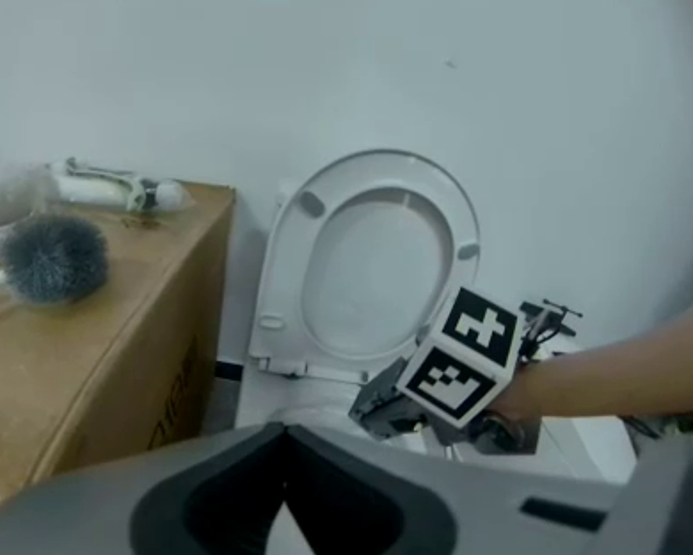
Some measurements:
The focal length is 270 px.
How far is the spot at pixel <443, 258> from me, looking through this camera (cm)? 45.0 cm
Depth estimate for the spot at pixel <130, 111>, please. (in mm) 403 mm
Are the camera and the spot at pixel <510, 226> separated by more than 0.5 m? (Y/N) Y
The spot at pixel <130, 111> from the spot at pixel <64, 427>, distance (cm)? 61.9 cm
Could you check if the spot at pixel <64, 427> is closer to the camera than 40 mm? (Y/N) N
